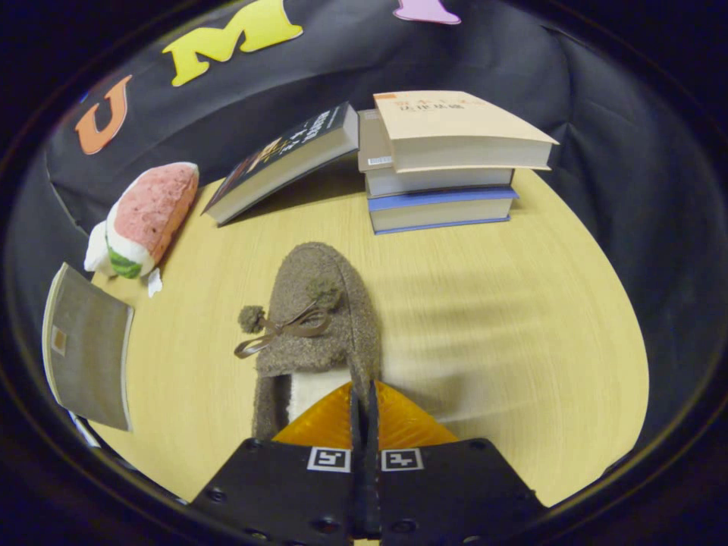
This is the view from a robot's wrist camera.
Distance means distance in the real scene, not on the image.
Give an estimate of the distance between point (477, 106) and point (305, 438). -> Somewhere around 14.5 inches.
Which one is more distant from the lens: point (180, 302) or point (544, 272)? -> My answer is point (180, 302).
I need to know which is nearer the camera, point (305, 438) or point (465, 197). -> Point (305, 438), by the look of it.
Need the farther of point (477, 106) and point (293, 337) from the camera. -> Point (477, 106) is further away.
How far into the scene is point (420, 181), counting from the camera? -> About 8.4 inches.
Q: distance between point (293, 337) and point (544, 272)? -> I get 9.2 inches.
